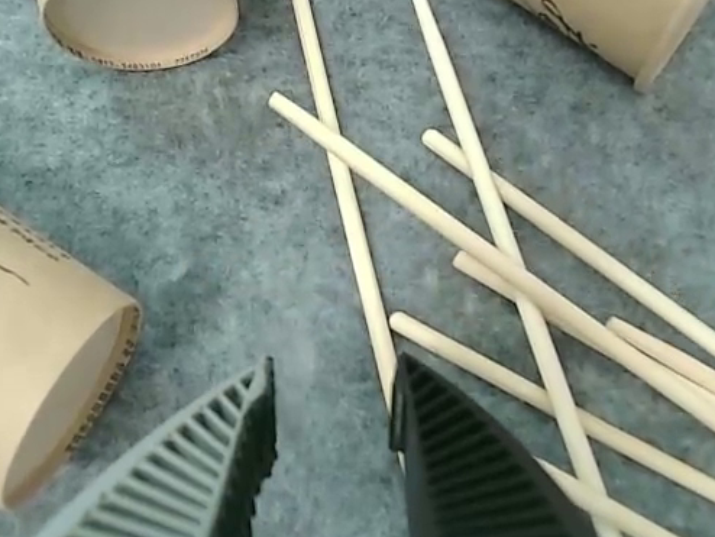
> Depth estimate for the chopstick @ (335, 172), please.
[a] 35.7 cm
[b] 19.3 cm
b
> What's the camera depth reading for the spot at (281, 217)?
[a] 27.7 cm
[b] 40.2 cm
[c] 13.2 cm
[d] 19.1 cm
d
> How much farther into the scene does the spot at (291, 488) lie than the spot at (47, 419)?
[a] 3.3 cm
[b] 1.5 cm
a
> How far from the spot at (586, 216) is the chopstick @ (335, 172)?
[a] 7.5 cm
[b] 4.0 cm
a
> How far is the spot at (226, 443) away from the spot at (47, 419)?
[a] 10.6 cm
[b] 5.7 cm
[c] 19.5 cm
b
